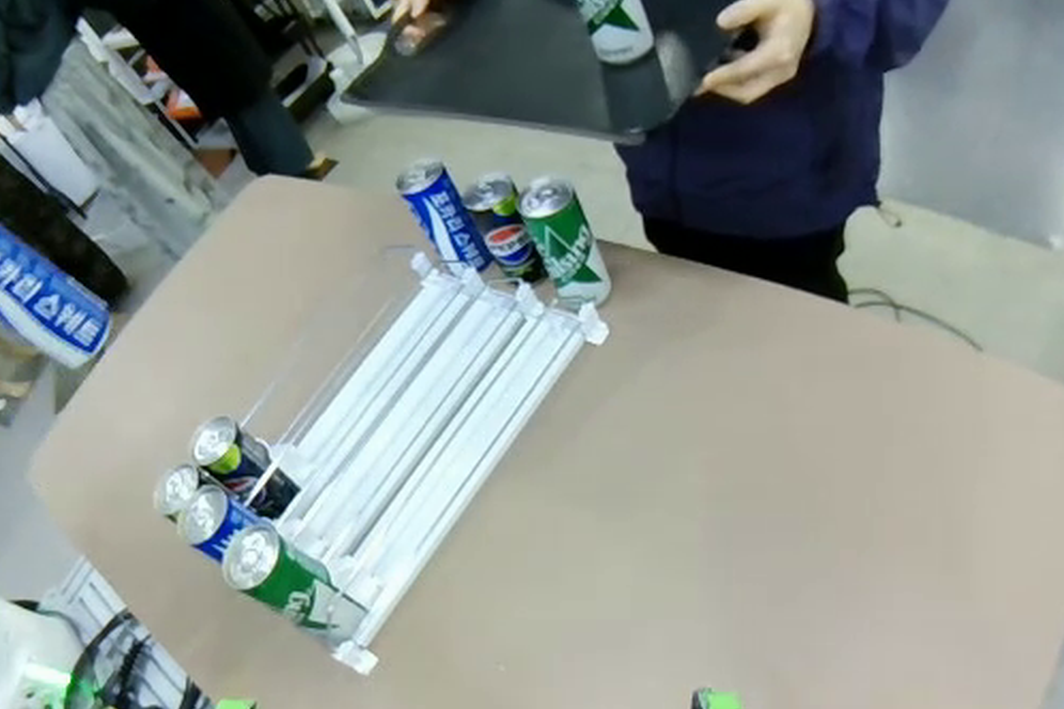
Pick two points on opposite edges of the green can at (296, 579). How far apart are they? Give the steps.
True size: about 4.6 cm
Edge pixels: (280, 609), (309, 557)
Size in the image = sqrt((309 - 280)^2 + (609 - 557)^2) = 60 px
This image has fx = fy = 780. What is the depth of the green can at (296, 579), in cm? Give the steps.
Depth = focal length * true size / size in the image = 780 * 4.6 / 60 = 59.8 cm
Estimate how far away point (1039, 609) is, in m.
0.452
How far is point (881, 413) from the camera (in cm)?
57.0
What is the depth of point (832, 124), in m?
0.692
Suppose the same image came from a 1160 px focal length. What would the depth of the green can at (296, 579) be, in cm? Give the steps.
Depth = focal length * true size / size in the image = 1160 * 4.6 / 60 = 88.9 cm
